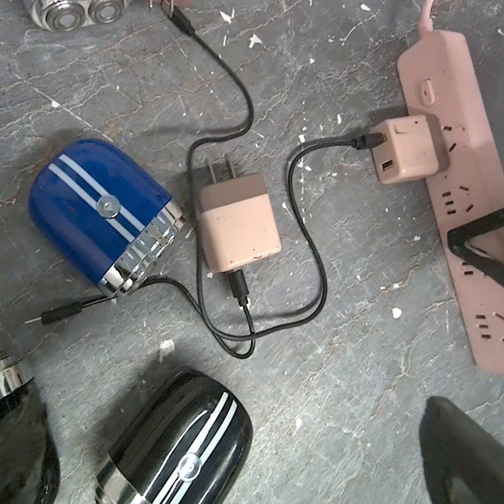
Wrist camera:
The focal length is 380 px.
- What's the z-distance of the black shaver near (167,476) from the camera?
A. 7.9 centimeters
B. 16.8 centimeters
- B.
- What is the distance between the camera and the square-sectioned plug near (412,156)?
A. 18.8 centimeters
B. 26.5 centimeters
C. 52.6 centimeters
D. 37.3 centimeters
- B.
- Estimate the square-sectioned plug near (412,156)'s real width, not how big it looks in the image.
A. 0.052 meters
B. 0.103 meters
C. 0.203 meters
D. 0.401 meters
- A.
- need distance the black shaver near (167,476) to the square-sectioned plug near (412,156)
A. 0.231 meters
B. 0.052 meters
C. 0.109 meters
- A.
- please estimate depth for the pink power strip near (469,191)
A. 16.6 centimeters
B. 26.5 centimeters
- B.
